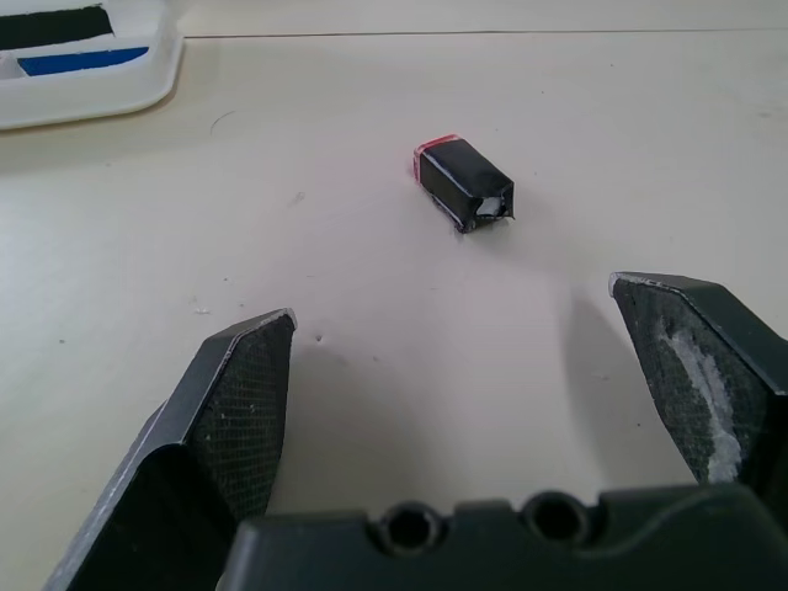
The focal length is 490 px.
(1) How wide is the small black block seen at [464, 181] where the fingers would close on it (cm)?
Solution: approx. 1.8 centimeters
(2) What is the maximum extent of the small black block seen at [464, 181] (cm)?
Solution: approx. 2.9 centimeters
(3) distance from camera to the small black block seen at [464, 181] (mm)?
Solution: approx. 123 millimeters
